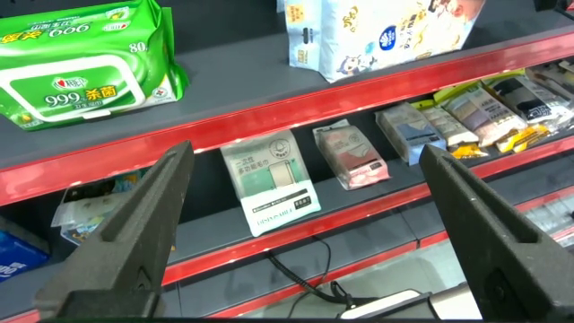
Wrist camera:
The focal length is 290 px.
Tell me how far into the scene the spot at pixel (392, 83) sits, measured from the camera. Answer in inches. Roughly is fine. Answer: 16 inches
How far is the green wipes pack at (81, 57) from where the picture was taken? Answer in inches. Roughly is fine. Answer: 11 inches
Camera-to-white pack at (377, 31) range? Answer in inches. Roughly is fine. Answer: 14 inches
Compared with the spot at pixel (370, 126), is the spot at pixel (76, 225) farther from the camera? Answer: no
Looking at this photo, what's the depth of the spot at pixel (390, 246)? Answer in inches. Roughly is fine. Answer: 44 inches
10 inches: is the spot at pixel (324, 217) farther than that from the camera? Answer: yes
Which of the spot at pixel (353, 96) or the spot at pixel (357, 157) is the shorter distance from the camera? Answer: the spot at pixel (353, 96)
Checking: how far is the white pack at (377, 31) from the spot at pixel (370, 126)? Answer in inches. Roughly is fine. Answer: 23 inches
